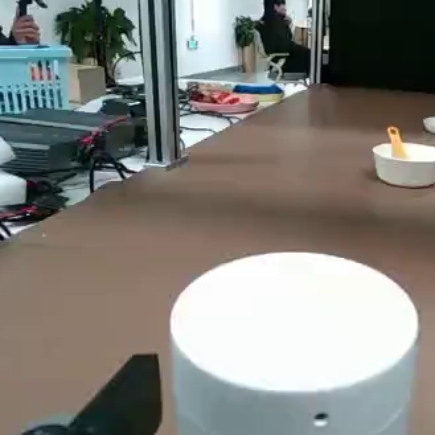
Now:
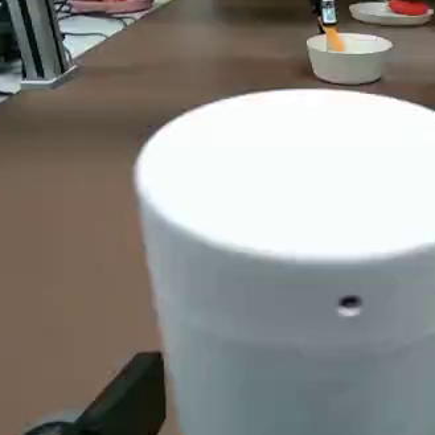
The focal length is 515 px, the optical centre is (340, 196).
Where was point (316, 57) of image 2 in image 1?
[380, 162]
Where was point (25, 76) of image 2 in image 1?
[148, 159]
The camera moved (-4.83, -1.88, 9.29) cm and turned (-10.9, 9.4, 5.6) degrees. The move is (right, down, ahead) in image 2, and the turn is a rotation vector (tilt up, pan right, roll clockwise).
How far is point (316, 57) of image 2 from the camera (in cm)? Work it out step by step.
Match in image 1: (380, 162)
Lens distortion: small
Corrected for the turn = (380, 162) rotated by (10.9, -9.4, -5.6) degrees = (287, 61)
Shift in x = 287 − 316 = -29 px
Pixels from centre = 287 − 340 = -53 px
Depth = (focal length × move right − pixels from centre × move ahead) / shift = (515 × (-4.83) − (-53) × 9.29) / (-29) = (-2487.45 − (-492.37)) / (-29) = -1995.08 / (-29) = 68.8 cm
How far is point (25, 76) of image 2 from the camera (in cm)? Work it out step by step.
Match in image 1: (148, 159)
Lens distortion: small
Corrected for the turn = (148, 159) rotated by (10.9, -9.4, -5.6) degrees = (28, 76)
Shift in x = 28 − 25 = 3 px, too small to triangulate
Estimated depth ≈ 66.9 cm
